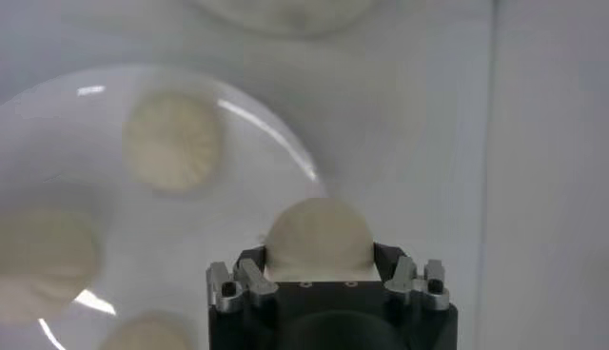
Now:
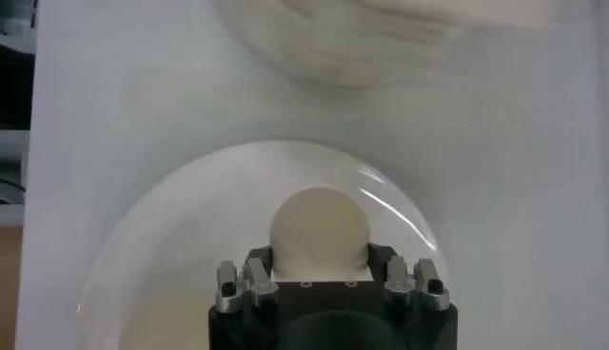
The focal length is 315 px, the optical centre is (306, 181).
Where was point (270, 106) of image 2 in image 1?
[176, 35]
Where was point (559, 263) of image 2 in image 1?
[436, 226]
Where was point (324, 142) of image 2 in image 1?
[228, 81]
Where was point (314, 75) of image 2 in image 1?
[226, 13]
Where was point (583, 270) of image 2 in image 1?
[455, 233]
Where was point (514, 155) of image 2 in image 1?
[410, 124]
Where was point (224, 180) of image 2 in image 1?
[112, 98]
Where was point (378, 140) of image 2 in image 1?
[283, 88]
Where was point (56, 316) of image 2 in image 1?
out of view
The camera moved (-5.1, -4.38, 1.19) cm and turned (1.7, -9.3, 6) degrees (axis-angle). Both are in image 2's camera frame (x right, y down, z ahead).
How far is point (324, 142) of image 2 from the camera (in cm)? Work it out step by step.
Same point in image 1: (228, 81)
Lens distortion: small
Corrected for the turn = (228, 81) rotated by (-1.7, 9.3, -6) degrees = (272, 100)
Shift in x = 272 - 324 = -52 px
Pixels from centre = 272 - 306 = -34 px
Depth = (focal length * move right - pixels from centre * move ahead) / shift = (315 * (-5.1) - (-34) * 1.19) / (-52) = (-1606.5 - (-40.46)) / (-52) = -1566.04 / (-52) = 30.1 cm
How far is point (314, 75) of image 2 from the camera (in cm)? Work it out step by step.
Same point in image 1: (226, 13)
Lens distortion: small
Corrected for the turn = (226, 13) rotated by (-1.7, 9.3, -6) degrees = (264, 36)
Shift in x = 264 - 314 = -50 px
Pixels from centre = 264 - 306 = -42 px
Depth = (focal length * move right - pixels from centre * move ahead) / shift = (315 * (-5.1) - (-42) * 1.19) / (-50) = (-1606.5 - (-49.98)) / (-50) = -1556.52 / (-50) = 31.1 cm
